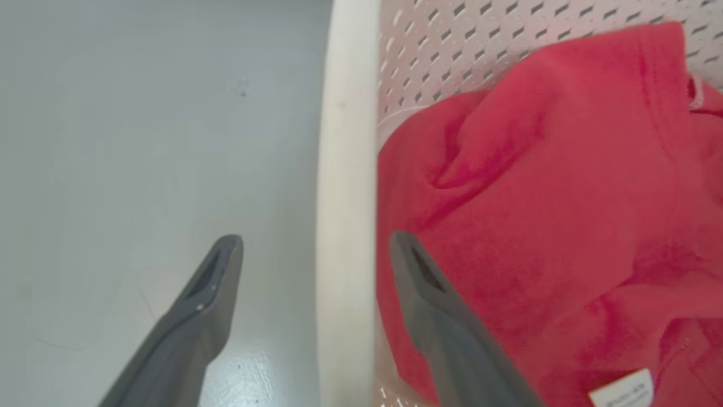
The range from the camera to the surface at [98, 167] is 198 mm.
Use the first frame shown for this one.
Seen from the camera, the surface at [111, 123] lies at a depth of 200 mm.
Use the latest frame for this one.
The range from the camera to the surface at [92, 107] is 199 mm.
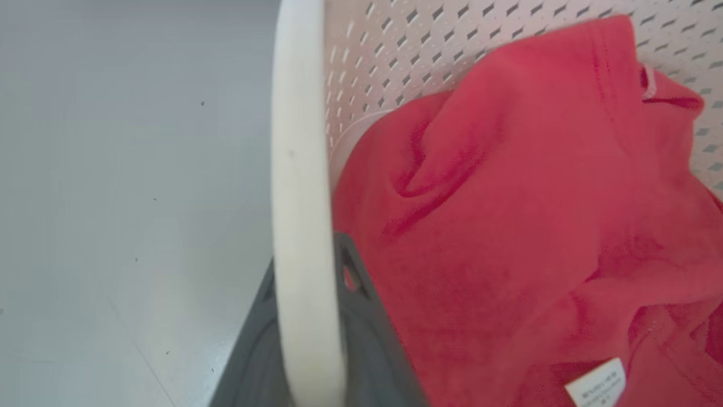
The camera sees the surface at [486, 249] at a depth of 166 mm.
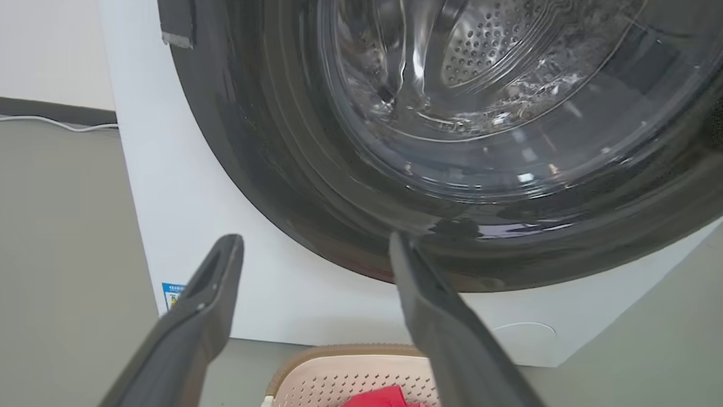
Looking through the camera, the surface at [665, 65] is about 332 mm away.
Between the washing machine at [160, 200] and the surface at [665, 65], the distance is 491 mm.
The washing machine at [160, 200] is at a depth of 392 mm.
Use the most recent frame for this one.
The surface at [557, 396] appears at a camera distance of 635 mm.
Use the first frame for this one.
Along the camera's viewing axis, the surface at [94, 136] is 199 mm out.
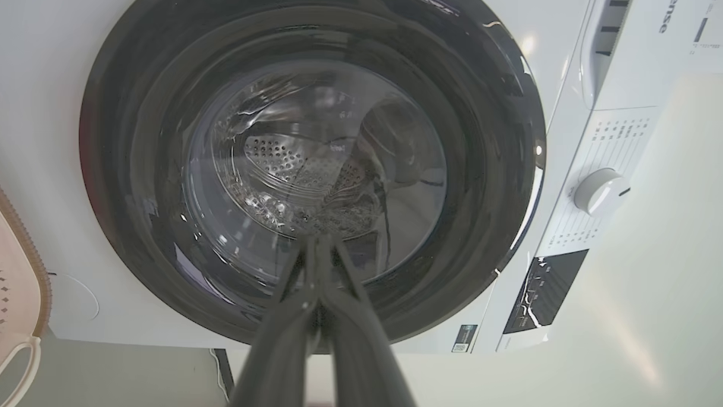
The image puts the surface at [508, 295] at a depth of 601 mm.
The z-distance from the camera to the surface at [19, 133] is 412 mm.
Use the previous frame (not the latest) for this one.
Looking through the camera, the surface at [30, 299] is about 548 mm away.
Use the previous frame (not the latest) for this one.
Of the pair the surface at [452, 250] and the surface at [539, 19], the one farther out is the surface at [452, 250].
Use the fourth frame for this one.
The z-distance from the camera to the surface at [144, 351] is 991 mm.
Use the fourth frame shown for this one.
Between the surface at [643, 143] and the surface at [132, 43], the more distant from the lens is the surface at [643, 143].
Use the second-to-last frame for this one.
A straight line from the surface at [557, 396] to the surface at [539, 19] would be 592 mm long.
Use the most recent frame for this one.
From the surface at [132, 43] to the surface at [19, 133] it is 214 mm.
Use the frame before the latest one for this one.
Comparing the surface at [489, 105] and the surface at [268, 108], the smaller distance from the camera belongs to the surface at [268, 108].
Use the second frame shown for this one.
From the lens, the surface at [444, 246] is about 170 mm away.
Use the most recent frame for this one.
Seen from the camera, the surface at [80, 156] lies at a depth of 393 mm.
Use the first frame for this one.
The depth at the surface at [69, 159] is 196 mm.
